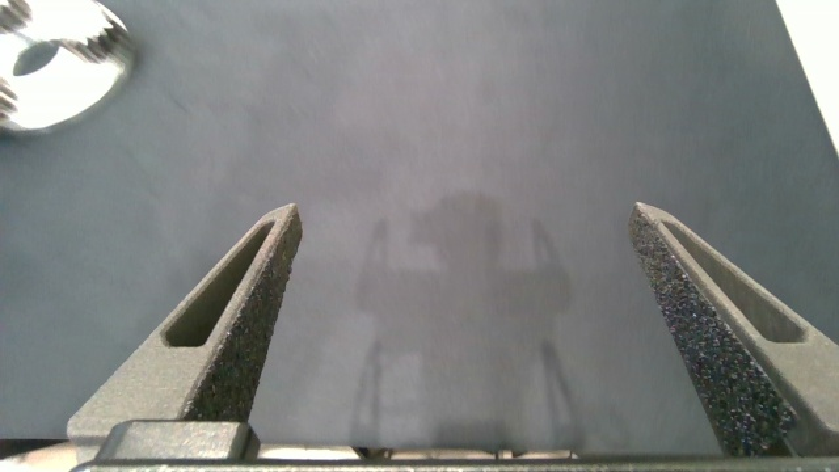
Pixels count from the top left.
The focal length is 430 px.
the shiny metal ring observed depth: 0.336 metres
